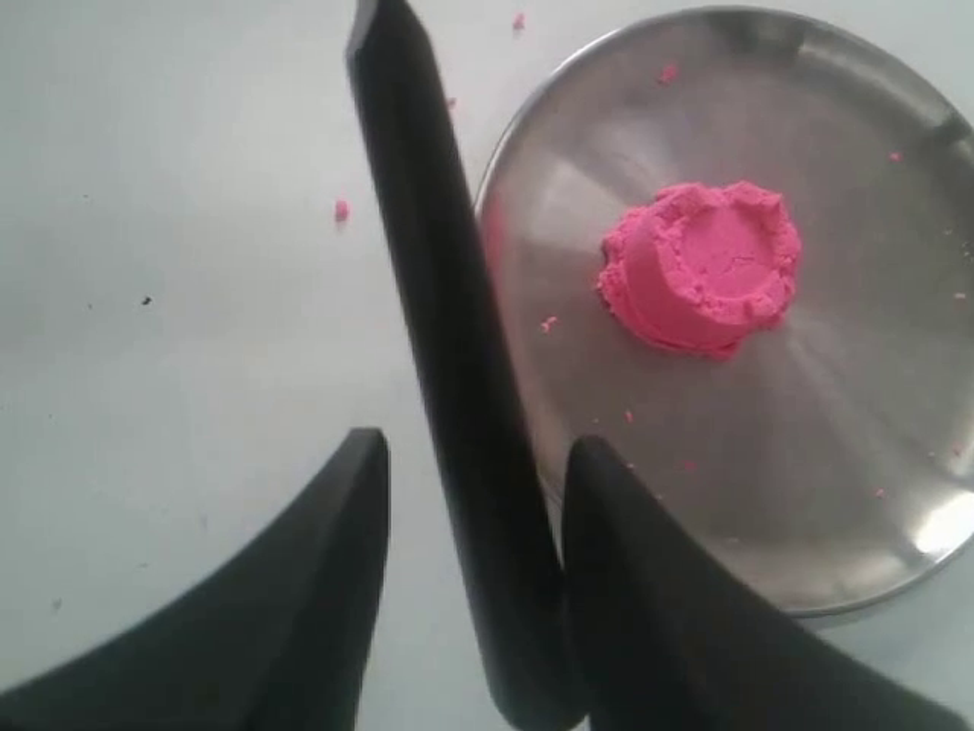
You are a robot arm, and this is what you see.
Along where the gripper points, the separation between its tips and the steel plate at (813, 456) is 18.3 centimetres.
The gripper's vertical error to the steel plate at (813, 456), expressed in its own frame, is 9.3 centimetres down.
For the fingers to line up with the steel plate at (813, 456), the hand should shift 14.4 centimetres to the right.
